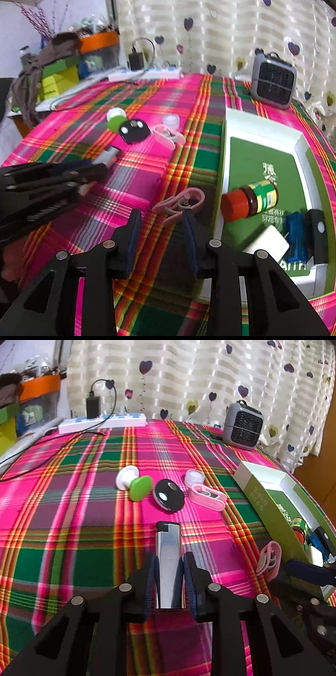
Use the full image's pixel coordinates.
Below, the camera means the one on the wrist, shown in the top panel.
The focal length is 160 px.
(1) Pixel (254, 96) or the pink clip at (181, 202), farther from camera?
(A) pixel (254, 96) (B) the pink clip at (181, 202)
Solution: A
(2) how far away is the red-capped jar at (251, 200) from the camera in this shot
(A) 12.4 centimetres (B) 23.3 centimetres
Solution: A
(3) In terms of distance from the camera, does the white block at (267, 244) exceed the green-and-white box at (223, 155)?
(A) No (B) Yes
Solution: A
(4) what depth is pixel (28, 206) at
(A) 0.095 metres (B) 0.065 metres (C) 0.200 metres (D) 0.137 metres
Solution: B
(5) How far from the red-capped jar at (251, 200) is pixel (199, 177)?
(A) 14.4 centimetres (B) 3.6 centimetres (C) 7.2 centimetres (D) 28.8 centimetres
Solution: C
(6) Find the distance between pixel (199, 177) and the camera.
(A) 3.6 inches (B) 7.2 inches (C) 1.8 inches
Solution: B
